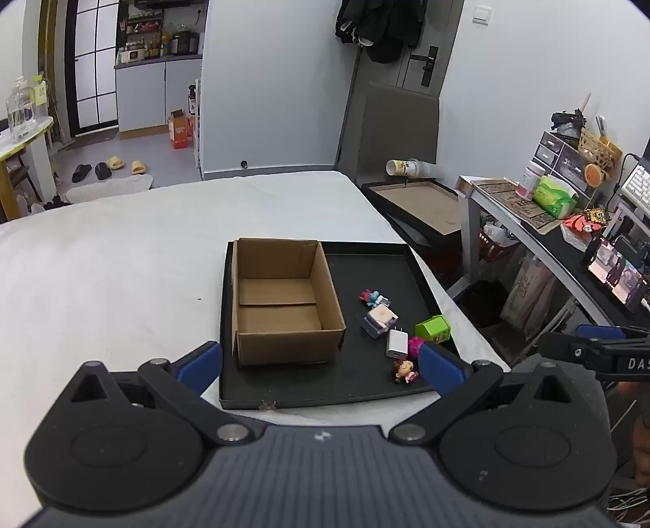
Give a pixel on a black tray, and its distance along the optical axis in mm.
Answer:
(366, 259), 677 mm

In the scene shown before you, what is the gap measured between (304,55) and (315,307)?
1610 mm

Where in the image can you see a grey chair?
[399,126]

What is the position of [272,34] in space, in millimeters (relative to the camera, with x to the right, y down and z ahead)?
(-270, -1337, 1303)

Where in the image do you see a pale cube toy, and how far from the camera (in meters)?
(380, 320), 0.507 meters

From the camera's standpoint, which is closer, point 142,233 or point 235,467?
point 235,467

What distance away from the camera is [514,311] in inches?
30.39

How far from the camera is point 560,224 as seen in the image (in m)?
0.54

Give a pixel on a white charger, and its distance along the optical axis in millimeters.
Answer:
(397, 342), 505 millimeters

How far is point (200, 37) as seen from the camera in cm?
206.8

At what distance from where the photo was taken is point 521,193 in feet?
1.94

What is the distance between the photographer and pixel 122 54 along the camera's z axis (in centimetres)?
171.3

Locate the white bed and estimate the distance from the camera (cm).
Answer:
[122,252], 58.4 cm

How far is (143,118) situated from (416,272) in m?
2.82

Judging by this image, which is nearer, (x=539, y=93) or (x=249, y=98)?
(x=539, y=93)

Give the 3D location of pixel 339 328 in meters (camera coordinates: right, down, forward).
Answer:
(0.025, 0.078, 0.408)

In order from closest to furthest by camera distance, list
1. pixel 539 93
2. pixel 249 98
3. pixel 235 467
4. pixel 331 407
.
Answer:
pixel 235 467
pixel 331 407
pixel 539 93
pixel 249 98

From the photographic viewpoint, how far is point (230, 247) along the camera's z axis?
0.60 metres

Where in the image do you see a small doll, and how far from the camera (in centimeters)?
(404, 370), 45.9 centimeters

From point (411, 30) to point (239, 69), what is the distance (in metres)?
0.96

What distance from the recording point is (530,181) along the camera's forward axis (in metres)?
0.56

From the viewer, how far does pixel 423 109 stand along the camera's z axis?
105.9cm

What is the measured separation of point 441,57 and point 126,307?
1.43m
